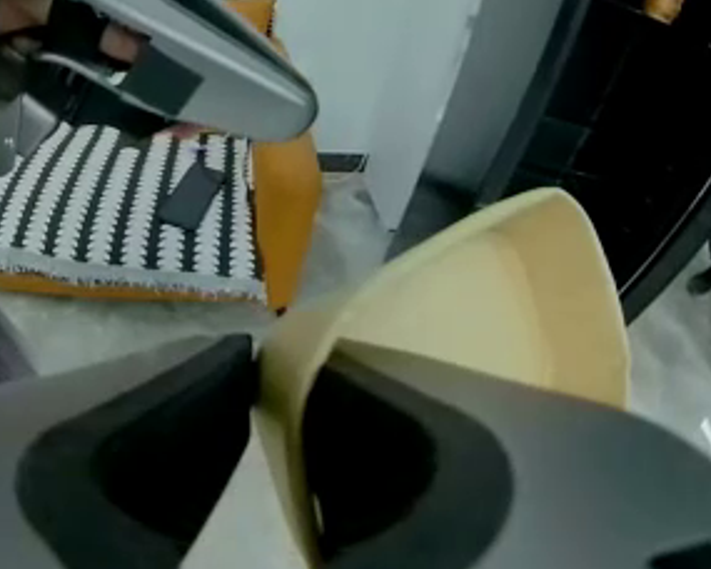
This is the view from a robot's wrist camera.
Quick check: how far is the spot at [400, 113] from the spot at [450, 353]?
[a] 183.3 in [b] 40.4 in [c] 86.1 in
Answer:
b
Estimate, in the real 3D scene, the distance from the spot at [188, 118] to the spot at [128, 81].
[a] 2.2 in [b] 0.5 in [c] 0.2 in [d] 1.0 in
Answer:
d
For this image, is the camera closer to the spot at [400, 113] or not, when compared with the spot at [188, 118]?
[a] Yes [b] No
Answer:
b
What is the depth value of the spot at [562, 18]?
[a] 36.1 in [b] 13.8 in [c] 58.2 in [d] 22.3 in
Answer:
b
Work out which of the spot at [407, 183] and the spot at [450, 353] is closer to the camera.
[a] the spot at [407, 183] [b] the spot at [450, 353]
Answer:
b
